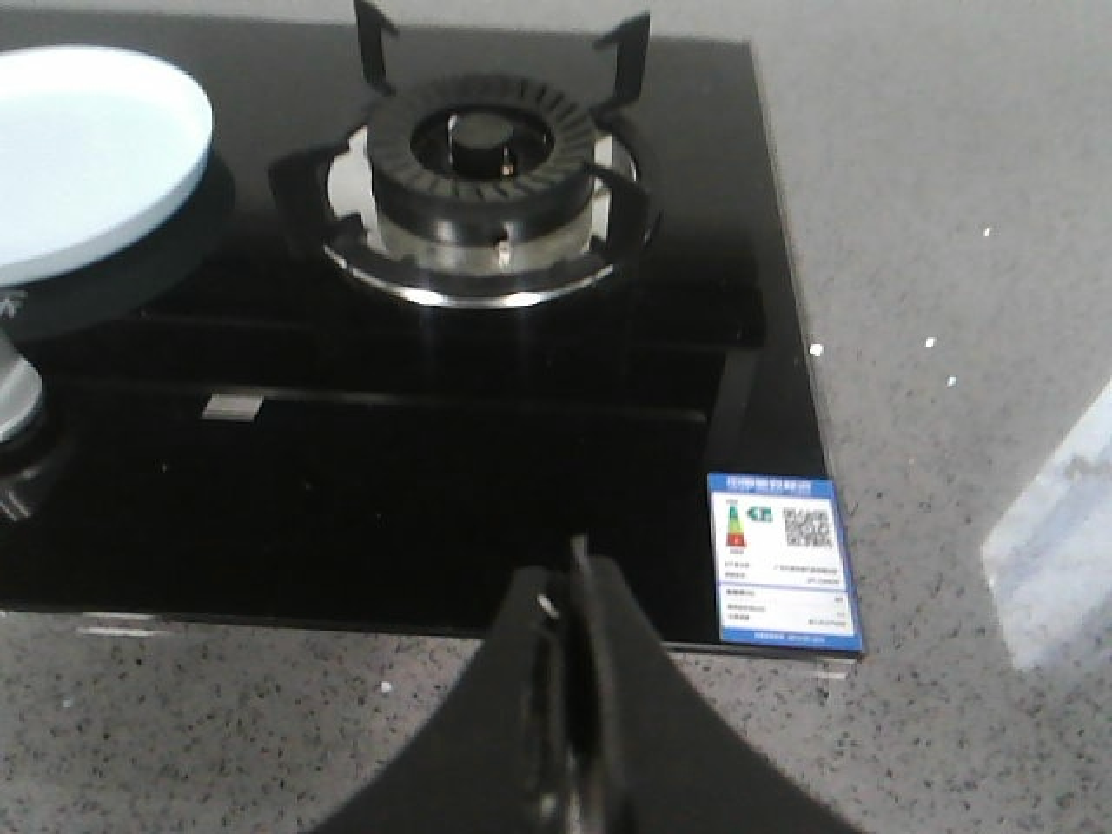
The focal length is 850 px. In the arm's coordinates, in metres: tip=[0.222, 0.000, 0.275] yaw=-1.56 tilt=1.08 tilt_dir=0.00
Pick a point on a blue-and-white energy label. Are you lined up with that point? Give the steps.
Blue-and-white energy label: at (782, 560)
Spot straight below the gripper: below the picture
Offset right in the picture ≈ 0.076 m
Offset up in the picture ≈ 0.101 m
Picture right, in the arm's axes = (cos(yaw), sin(yaw)) = (cos(-1.56), sin(-1.56)) = (0.011, -1.000)
Picture up, in the arm's axes = (-sin(yaw), cos(yaw)) = (1.000, 0.011)
Move = offset right × picture right + offset up × picture up = 0.076 × (0.011, -1.000) + 0.101 × (1.000, 0.011) = (0.102, -0.075) m
New position = tip + move = (0.222, 0.000) + (0.102, -0.075) = (0.324, -0.075) m
Length of the move = √(0.102² + (-0.075)²) = 0.127 m
Lined up (within 0.02 m)? 0.127 ≥ 0.02, so no
